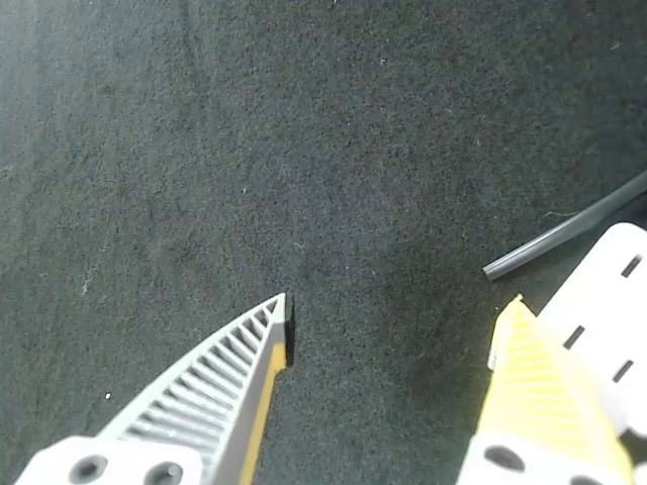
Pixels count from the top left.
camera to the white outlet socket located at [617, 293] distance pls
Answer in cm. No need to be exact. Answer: 11 centimetres
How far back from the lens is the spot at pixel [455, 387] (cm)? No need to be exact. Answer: 14 centimetres
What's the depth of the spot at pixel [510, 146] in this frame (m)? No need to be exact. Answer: 0.15 metres
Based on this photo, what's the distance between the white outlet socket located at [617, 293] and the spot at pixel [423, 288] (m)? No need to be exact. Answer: 0.05 metres
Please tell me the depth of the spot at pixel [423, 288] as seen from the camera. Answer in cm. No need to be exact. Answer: 15 centimetres
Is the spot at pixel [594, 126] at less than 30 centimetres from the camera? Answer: yes
